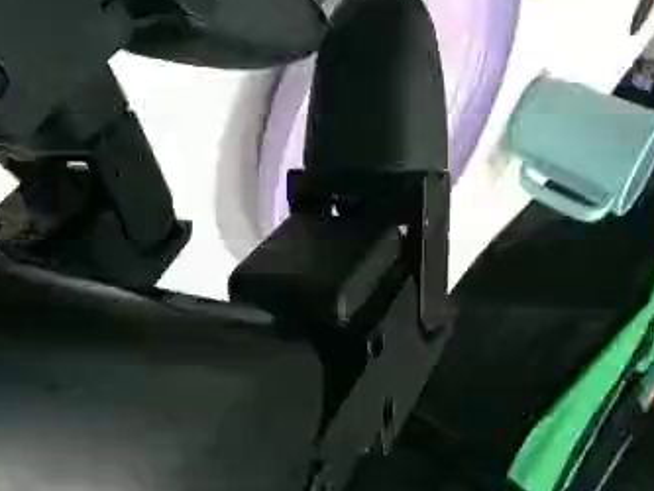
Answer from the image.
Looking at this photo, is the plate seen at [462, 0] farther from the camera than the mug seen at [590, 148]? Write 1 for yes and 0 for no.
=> 0
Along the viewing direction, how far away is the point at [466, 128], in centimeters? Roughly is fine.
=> 44 cm
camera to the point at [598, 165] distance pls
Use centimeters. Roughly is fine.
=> 52 cm
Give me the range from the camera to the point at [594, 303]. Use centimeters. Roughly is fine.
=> 96 cm
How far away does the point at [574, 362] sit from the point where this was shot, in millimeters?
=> 918 mm
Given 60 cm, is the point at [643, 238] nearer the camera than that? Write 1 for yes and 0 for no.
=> 0
